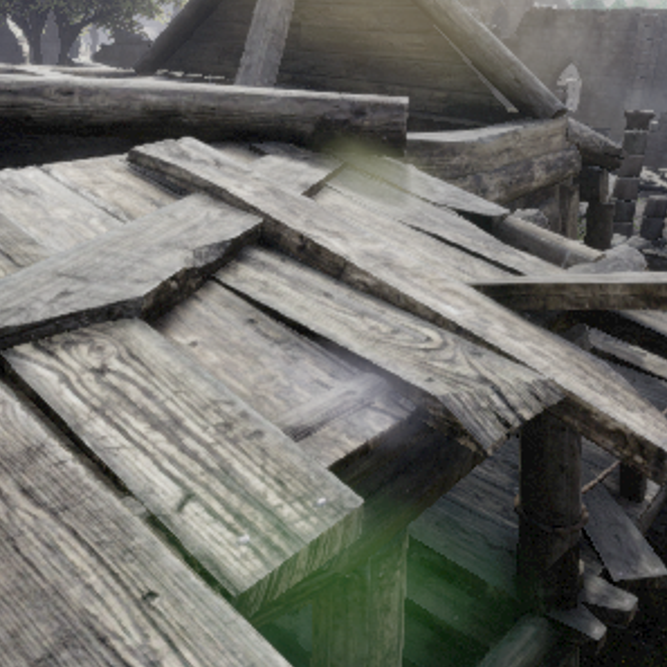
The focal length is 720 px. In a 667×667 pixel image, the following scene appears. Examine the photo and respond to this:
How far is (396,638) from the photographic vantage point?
3423 millimetres

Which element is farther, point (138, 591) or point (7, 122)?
point (7, 122)

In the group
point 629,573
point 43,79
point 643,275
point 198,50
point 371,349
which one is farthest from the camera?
point 198,50

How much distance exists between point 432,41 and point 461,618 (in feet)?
24.0

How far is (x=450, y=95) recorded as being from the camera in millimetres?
9574

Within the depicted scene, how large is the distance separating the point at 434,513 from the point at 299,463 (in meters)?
4.50

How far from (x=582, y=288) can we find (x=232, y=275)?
160 centimetres

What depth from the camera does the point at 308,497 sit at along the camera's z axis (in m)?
2.09

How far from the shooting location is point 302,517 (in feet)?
6.66

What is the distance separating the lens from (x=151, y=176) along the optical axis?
413 cm

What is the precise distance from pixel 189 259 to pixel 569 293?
5.66 ft

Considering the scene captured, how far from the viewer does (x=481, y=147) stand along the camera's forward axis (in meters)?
7.42

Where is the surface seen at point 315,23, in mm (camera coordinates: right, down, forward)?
(-260, -4855, 10816)

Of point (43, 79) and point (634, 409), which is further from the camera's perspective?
point (43, 79)

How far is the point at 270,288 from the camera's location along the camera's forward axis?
310cm

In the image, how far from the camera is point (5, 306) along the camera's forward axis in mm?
2480

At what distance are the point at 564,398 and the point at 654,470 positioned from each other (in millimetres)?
397

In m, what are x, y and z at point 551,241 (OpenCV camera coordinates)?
(1.43, -0.62, 4.59)

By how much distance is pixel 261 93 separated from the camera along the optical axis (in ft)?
16.8

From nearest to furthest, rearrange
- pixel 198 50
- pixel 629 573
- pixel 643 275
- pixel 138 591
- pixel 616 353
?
pixel 138 591, pixel 643 275, pixel 629 573, pixel 616 353, pixel 198 50

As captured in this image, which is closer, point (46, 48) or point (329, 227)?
point (329, 227)

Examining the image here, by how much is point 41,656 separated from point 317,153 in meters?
4.02

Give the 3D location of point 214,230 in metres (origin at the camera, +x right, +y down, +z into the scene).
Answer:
(-0.54, -0.49, 3.33)
